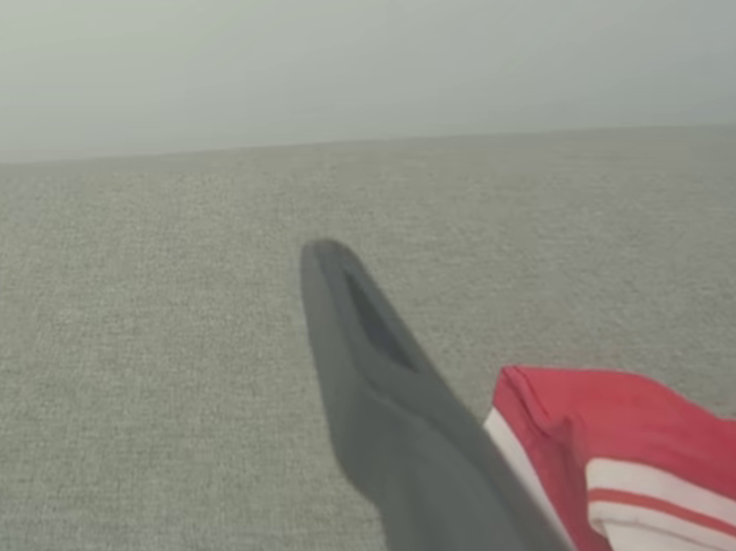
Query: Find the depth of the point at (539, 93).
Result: 70.0 centimetres or so.
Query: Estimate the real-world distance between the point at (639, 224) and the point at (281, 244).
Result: About 17.0 centimetres apart.
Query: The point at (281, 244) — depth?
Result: I'd say 38.2 centimetres.
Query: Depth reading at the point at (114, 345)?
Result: Looks like 31.3 centimetres.
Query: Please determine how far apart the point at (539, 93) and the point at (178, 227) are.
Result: ~40.8 centimetres
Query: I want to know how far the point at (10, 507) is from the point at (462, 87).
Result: About 54.1 centimetres apart.
